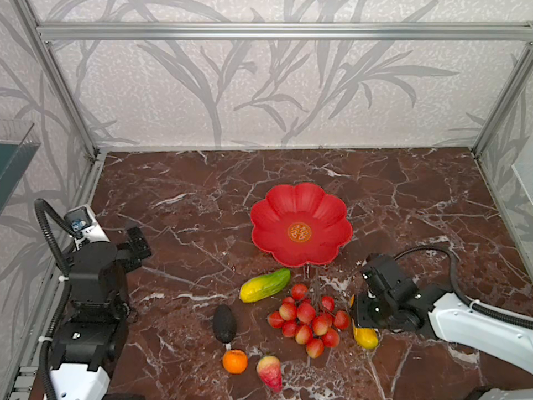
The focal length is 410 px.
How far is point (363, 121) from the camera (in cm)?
121.1
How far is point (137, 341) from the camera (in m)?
0.879
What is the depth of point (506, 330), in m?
0.518
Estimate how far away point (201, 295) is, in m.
0.944
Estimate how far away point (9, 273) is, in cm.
90.3
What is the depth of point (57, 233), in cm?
110.2
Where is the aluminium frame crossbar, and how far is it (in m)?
(494, 31), 0.970 m
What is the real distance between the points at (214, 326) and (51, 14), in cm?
79.9
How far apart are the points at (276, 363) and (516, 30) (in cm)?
93.1
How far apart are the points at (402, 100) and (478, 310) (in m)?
0.725
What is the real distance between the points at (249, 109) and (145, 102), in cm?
29.2
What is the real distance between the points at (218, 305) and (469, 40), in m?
0.887
